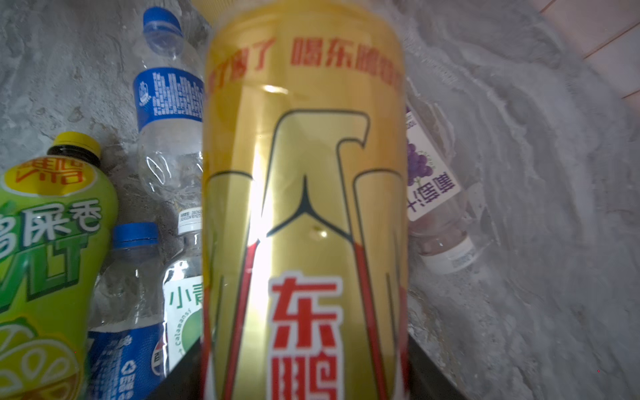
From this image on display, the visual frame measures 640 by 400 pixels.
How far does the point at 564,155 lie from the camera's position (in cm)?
23.8

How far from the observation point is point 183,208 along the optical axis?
17.0 centimetres

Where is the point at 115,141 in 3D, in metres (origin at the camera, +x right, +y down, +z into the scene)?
(-0.185, -0.050, 0.218)

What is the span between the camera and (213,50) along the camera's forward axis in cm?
6.5

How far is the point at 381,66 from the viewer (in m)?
0.063

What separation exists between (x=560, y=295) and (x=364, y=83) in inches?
11.69

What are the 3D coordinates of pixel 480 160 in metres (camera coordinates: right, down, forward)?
(0.183, -0.034, 0.232)

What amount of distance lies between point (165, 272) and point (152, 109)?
11.1 centimetres

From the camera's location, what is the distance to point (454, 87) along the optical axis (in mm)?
245

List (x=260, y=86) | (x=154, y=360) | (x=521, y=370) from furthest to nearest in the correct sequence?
(x=521, y=370) → (x=154, y=360) → (x=260, y=86)

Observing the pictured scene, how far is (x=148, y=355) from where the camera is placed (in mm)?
148

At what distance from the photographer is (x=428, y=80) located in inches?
9.66

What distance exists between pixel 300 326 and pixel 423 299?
199mm

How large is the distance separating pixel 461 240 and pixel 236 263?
0.605ft

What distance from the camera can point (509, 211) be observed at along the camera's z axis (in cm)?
22.4

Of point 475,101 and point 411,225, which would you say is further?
point 475,101

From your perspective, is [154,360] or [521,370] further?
[521,370]
